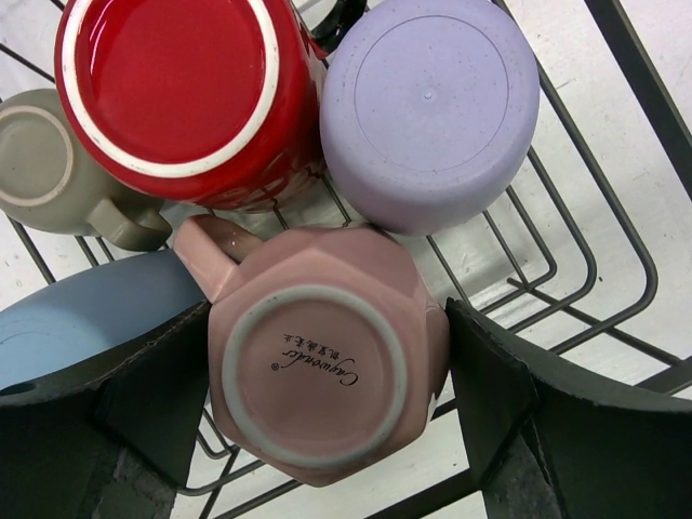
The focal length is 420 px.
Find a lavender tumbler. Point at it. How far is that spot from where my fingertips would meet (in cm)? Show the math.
Where the fingertips would meet: at (329, 332), depth ~ 14.8 cm
Lavender tumbler: at (428, 116), depth ~ 10.2 cm
Forward = object depth - fingertip depth = 10.2 - 14.8 = -4.6 cm
Right of the fingertips ~ 2.6 cm
Down from the fingertips ~ -6.0 cm
Straight-line distance = sqrt(forward**2 + right**2 + down**2) = sqrt((-4.6)**2 + 2.6**2 + (-6.0)**2) = 8.0 cm
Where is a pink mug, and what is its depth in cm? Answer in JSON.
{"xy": [330, 329], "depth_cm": 10.0}
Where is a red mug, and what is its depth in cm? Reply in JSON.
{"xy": [190, 97], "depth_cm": 13.0}
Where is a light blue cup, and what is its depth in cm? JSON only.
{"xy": [100, 308], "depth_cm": 12.5}
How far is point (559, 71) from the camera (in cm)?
22.0
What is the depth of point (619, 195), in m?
0.22
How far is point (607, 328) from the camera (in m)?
0.16
